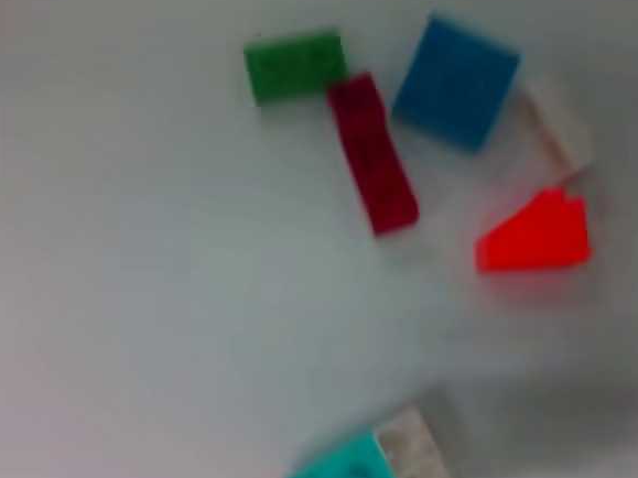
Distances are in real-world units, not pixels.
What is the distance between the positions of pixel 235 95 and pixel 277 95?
14 mm

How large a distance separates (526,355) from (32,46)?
187 mm

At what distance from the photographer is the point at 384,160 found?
0.209 m

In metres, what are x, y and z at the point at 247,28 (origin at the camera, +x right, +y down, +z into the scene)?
(-0.023, -0.069, 0.220)

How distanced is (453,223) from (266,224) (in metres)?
0.061

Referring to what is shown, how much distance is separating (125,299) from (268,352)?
4.8 cm

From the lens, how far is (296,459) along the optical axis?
21.0cm

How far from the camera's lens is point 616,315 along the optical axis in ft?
0.705

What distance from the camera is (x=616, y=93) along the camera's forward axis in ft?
0.722

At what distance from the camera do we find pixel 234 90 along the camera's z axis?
0.219m

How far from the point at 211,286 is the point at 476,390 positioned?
0.298ft

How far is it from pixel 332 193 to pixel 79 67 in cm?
9.1

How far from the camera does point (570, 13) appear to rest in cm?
22.1

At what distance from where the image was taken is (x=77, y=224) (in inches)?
8.47

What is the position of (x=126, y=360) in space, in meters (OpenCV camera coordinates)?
(-0.060, 0.038, 0.212)

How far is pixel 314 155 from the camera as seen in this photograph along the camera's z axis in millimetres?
218

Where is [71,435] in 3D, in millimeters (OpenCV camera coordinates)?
(-76, 60, 210)

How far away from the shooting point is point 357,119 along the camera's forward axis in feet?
0.689
